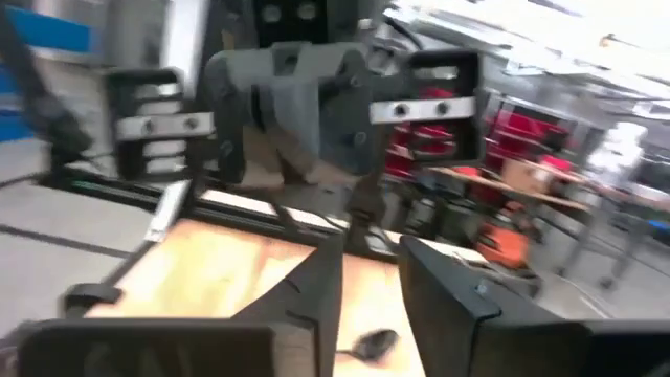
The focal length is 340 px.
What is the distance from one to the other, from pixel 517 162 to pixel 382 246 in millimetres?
2624

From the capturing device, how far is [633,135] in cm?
279.0

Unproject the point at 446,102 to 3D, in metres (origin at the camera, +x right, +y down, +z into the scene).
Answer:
(0.055, -0.044, 0.168)

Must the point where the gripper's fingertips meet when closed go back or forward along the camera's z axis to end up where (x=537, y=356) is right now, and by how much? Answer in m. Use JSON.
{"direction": "back", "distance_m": 0.066}

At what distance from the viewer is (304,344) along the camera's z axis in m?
0.048

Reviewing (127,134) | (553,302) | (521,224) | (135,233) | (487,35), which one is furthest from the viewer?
(487,35)

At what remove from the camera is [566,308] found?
2.590 meters

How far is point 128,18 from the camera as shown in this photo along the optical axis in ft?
12.363

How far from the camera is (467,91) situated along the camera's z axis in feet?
0.551

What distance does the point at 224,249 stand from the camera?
23.70 inches

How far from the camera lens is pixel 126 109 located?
0.168m

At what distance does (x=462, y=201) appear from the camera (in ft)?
10.114

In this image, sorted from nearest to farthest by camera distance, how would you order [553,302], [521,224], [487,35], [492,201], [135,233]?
[135,233] < [553,302] < [521,224] < [492,201] < [487,35]

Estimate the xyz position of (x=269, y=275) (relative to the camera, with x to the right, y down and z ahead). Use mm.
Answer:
(-110, 143, 562)

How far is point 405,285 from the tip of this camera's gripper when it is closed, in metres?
0.018

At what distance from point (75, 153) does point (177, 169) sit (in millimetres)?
624

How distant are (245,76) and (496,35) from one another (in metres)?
5.024

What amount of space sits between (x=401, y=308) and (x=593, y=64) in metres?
5.203

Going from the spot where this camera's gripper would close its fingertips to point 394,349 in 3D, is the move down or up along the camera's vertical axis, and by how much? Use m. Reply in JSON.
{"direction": "down", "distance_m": 0.207}

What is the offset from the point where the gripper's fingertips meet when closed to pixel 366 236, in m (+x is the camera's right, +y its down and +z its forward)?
(0.056, 0.081, 0.620)

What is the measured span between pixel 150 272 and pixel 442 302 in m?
0.518

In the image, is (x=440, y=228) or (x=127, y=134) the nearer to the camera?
(x=127, y=134)

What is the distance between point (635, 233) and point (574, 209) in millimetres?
702

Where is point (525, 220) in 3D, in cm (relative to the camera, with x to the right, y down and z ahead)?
(167.9, 27.3, 300.3)

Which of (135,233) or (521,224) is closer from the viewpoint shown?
(135,233)

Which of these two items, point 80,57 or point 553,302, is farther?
point 80,57

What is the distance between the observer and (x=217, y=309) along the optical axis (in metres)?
0.457
